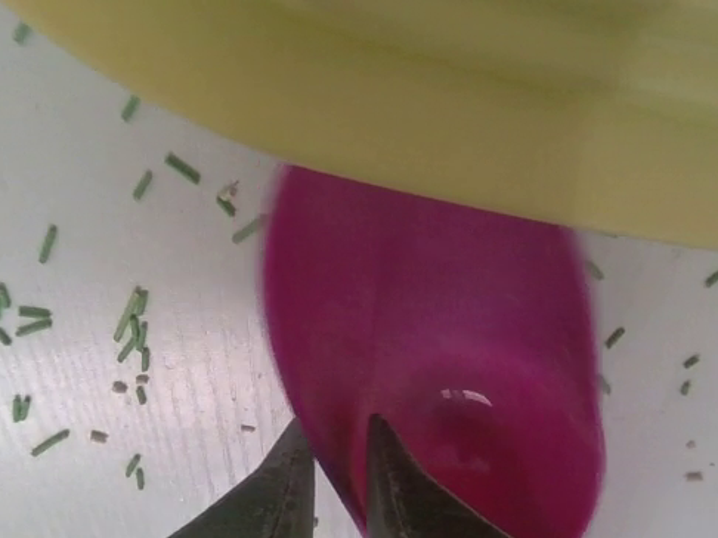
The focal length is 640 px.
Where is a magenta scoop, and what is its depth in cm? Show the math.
Location: (427, 302)
Edges: (270, 340), (596, 388)
Size in pixels = sqrt((596 - 270)^2 + (388 - 340)^2) = 330 px
True size ≈ 9.0 cm
Distance = focal length * true size / size in pixels = 640 * 9.0 / 330 = 17.5 cm
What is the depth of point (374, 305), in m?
0.159
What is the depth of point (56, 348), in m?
0.160
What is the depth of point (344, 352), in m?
0.161
